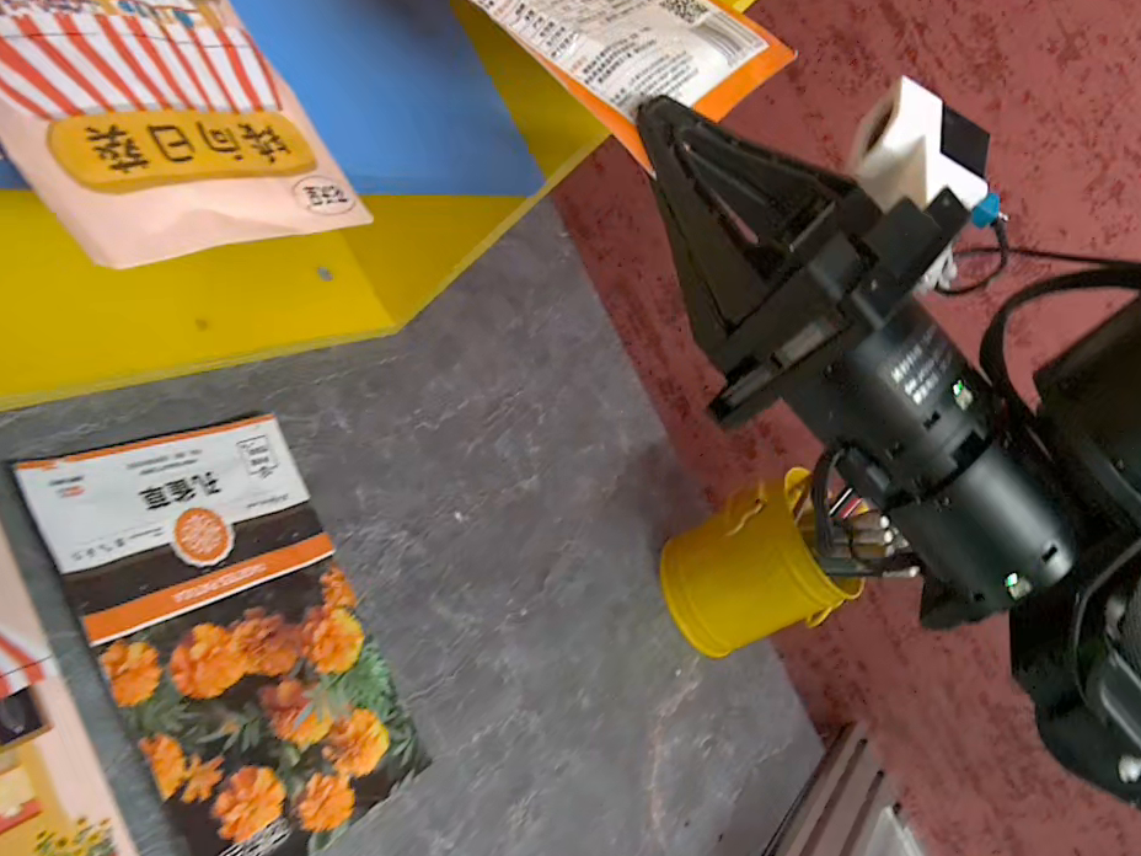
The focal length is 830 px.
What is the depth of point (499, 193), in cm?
39.8
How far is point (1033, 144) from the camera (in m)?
0.61
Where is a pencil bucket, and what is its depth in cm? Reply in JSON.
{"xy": [749, 584], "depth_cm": 56.5}
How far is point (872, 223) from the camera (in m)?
0.28
